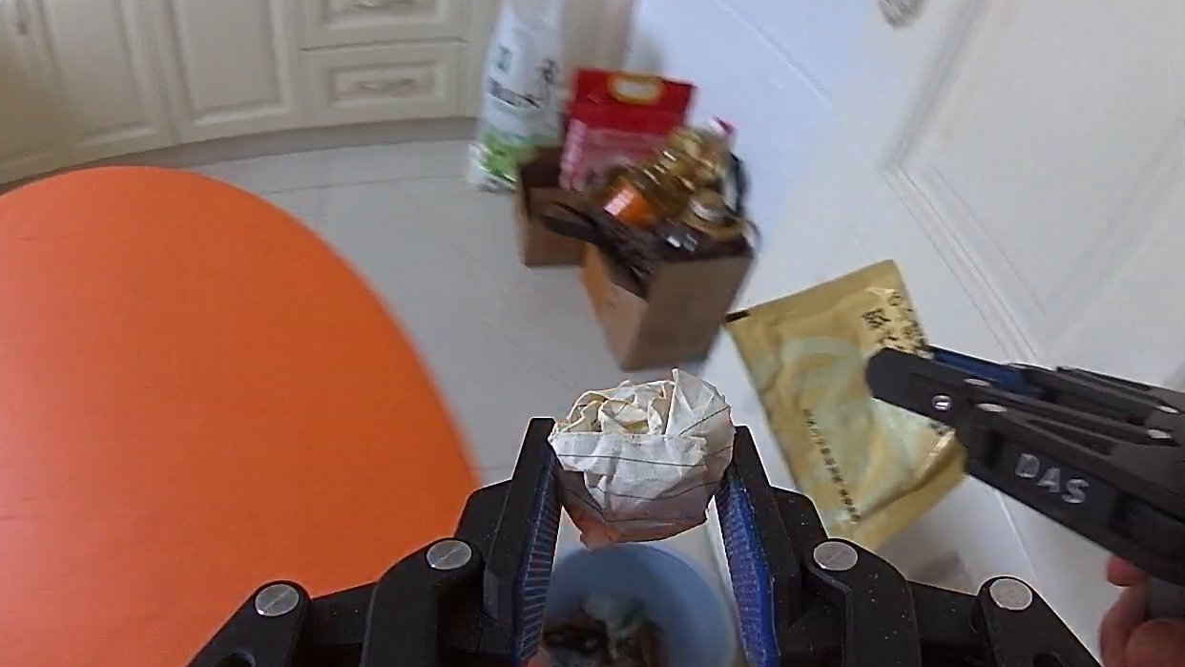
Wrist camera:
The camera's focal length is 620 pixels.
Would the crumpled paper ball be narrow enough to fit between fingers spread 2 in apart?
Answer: Yep
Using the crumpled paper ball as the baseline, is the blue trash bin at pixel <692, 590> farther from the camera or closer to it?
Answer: farther
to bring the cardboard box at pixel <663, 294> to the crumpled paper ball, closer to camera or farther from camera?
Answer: closer
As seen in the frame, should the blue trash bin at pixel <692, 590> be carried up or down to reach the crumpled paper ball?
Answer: up
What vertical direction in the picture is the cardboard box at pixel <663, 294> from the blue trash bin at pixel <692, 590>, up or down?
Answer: up
